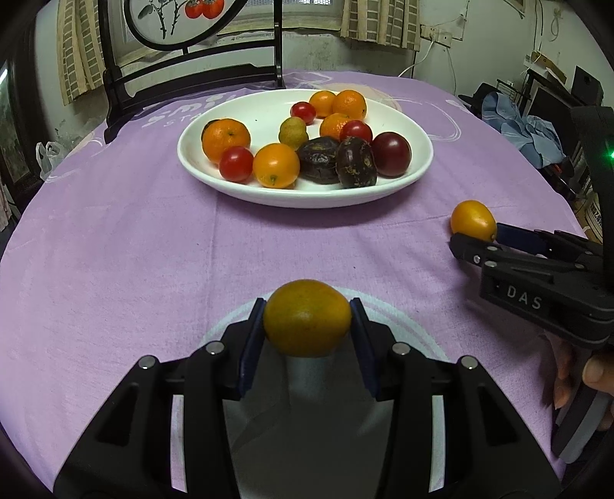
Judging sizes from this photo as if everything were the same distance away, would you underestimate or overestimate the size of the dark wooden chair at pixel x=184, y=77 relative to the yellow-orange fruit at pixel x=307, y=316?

underestimate

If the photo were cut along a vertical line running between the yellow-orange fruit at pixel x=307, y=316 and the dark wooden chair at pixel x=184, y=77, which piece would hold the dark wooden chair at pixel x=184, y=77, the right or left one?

left

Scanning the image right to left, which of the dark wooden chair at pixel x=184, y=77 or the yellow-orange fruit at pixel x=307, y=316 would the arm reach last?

the dark wooden chair

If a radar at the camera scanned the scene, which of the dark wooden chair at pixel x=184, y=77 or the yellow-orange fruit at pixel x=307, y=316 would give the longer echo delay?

the dark wooden chair

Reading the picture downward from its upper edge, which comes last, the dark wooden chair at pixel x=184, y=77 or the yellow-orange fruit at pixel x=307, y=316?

the yellow-orange fruit

